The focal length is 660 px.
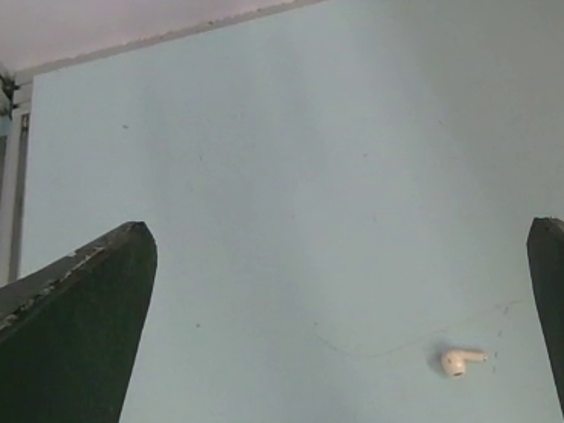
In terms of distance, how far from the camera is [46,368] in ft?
0.34

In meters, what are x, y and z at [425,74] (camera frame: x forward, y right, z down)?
(0.615, 0.139, -0.132)

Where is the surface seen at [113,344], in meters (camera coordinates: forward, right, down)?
(0.132, -0.032, 0.025)

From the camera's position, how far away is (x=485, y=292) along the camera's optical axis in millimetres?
484

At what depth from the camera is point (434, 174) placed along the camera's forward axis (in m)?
0.55

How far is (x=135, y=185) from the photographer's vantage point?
23.82 inches

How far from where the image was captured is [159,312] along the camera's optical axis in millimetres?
529

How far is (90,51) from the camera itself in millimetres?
736

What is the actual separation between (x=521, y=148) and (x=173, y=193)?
1.005 feet

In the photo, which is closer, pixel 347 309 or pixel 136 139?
pixel 347 309

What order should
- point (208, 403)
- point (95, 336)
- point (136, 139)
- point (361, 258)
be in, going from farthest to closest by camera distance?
1. point (136, 139)
2. point (361, 258)
3. point (208, 403)
4. point (95, 336)

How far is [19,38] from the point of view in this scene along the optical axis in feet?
2.33

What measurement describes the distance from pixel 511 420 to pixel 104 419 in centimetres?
37.0

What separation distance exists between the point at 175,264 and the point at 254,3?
0.33 meters

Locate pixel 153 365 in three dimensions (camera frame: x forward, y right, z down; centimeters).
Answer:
(50.6, -9.3, 11.2)

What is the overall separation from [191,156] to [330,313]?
0.21 meters

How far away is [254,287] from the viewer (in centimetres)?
52.5

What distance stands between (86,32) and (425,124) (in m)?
0.38

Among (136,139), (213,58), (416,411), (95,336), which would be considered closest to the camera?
(95,336)

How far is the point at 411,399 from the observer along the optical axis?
453 mm

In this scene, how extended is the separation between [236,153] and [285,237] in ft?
0.34

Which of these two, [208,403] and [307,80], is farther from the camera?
[307,80]
